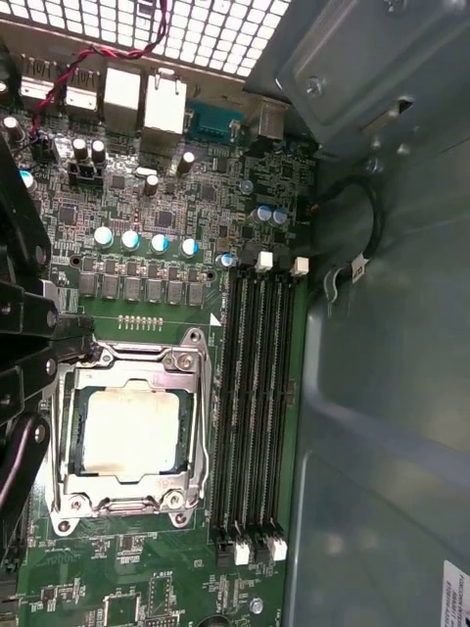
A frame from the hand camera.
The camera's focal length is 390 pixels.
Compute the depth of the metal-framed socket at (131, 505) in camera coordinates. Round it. 7 inches
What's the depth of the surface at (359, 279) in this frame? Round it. 7 inches
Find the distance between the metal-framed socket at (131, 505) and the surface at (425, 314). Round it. 6 inches
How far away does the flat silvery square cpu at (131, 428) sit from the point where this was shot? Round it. 7 inches
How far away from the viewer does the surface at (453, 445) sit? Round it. 5 inches
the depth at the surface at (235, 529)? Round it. 8 inches
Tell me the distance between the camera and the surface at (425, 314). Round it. 6 inches
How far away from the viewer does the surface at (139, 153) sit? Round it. 8 inches
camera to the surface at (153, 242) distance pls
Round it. 7 inches
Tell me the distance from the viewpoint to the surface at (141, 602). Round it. 8 inches
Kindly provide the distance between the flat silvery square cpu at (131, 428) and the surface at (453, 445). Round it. 5 inches
